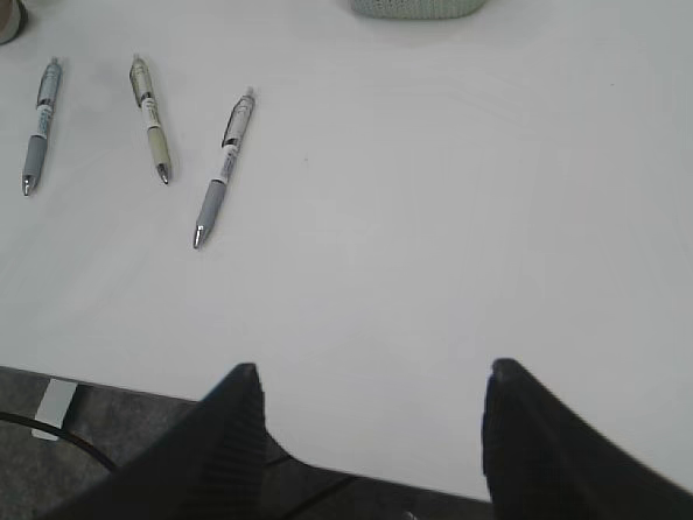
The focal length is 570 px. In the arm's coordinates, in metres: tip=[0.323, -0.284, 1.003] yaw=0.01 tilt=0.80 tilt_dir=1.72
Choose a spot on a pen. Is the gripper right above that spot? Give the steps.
Pen: at (242, 111)
Where the gripper would land: (416, 439)
Error right in the image ≈ -0.132 m
Error up in the image ≈ 0.256 m
Image right, in the arm's axes = (cos(yaw), sin(yaw)) = (cos(0.01), sin(0.01)) = (1.000, 0.010)
Image up, in the arm's axes = (-sin(yaw), cos(yaw)) = (-0.010, 1.000)
Move = error right · image right + error up · image up = -0.132 · (1.000, 0.010) + 0.256 · (-0.010, 1.000) = (-0.135, 0.255) m
Target = tip + move = (0.323, -0.284) + (-0.135, 0.255) = (0.188, -0.029) m
Length of the move = √((-0.135)² + 0.255²) = 0.289 m
Lined up (within 0.02 m)? 0.289 ≥ 0.02, so no
